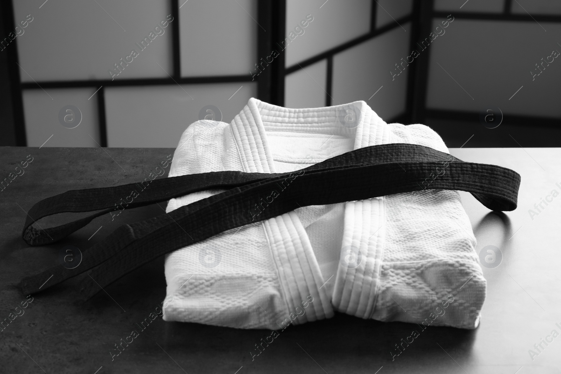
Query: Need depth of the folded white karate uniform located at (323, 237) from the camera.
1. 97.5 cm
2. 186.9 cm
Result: 1
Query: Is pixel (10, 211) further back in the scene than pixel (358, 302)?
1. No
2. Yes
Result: 2
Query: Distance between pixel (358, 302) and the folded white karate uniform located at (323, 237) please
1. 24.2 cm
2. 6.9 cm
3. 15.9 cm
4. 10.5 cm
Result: 4
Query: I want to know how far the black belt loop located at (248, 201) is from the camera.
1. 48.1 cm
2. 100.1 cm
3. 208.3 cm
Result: 2
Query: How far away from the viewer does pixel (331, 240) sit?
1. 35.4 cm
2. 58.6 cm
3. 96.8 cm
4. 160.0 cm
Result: 3
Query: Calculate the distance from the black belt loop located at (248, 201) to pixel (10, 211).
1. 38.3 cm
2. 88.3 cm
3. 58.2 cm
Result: 1
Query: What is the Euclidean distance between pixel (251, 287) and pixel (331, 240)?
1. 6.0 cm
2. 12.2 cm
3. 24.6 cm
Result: 2
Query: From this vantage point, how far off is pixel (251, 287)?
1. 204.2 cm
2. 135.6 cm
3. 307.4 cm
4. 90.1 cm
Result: 4
